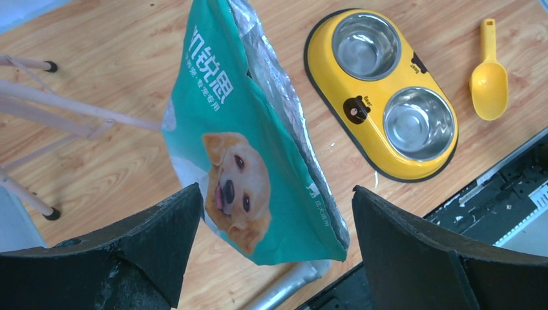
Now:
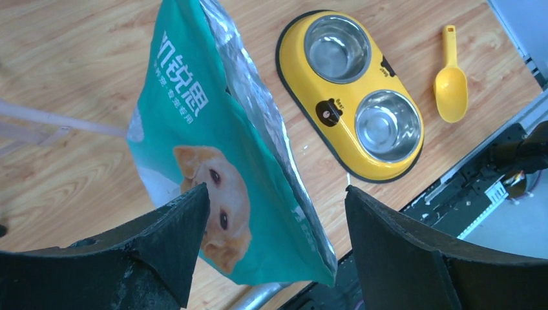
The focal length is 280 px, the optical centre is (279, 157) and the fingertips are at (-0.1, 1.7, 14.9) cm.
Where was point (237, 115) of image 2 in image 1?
[257, 97]
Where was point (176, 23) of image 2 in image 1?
[205, 17]
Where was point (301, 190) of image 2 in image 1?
[316, 169]
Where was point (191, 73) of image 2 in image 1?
[218, 63]
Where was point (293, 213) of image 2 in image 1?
[308, 189]
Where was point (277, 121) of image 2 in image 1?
[294, 102]
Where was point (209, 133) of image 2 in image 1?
[234, 119]
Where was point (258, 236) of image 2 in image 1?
[277, 217]
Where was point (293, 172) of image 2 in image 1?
[308, 150]
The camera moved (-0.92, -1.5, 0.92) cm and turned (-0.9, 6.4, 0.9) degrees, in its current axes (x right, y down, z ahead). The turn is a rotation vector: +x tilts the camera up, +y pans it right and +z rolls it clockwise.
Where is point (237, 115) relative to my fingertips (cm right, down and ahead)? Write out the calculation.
In image 1: (257, 97)
Lens distortion: small
Corrected for the turn = (257, 97) rotated by (0.9, -6.4, -0.9) degrees = (224, 92)
Disparity in y = 92 - 115 = -23 px
Pixels from centre = 92 - 157 = -65 px
Depth = (focal length * move down - pixels from centre * move ahead) / disparity = (280 * (-1.5) - (-65) * 0.92) / (-23) = (-420 - (-59.8)) / (-23) = -360.2 / (-23) = 15.7 cm
Right of the camera = (x - centre x) * depth / focal length = (237 - 279) * 15.7 / 280 = -2.4 cm
Down from the camera = (y - centre y) * depth / focal length = (115 - 157) * 15.7 / 280 = -2.4 cm
From the fingertips = (right, down, depth) - fingertips = (-2.4, -2.4, 15.7) - (-0.1, 1.7, 14.9) = (-2.3, -4.1, 0.8) cm
Between the fingers? no
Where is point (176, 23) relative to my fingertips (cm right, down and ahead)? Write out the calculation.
In image 1: (205, 17)
Lens distortion: small
Corrected for the turn = (205, 17) rotated by (0.9, -6.4, -0.9) degrees = (167, 8)
Disparity in y = 8 - 23 = -15 px
Pixels from centre = 8 - 157 = -149 px
Depth = (focal length * move down - pixels from centre * move ahead) / disparity = (280 * (-1.5) - (-149) * 0.92) / (-15) = (-420 - (-137.08)) / (-15) = -282.92 / (-15) = 18.9 cm
Right of the camera ~ -7.0 cm
Down from the camera ~ -9.2 cm
From the fingertips = (right, down, depth) - fingertips = (-7.0, -9.2, 18.9) - (-0.1, 1.7, 14.9) = (-6.9, -10.9, 4.0) cm
Between the fingers? no
